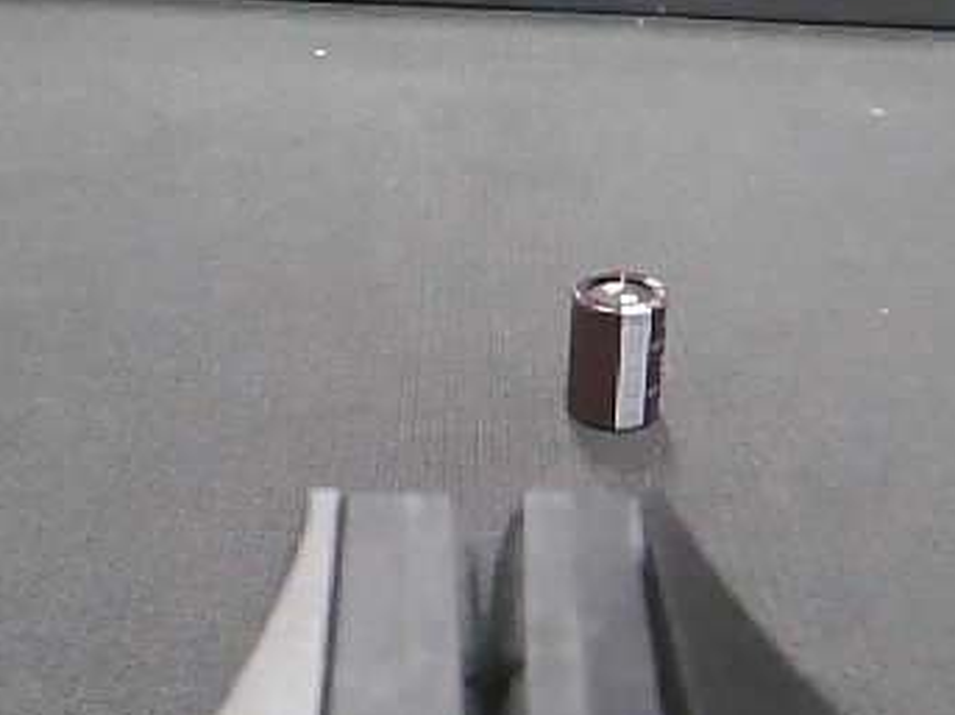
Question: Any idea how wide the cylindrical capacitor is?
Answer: 0.027 m

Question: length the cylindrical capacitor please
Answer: 0.049 m

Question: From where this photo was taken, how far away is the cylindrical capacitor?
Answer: 0.412 m

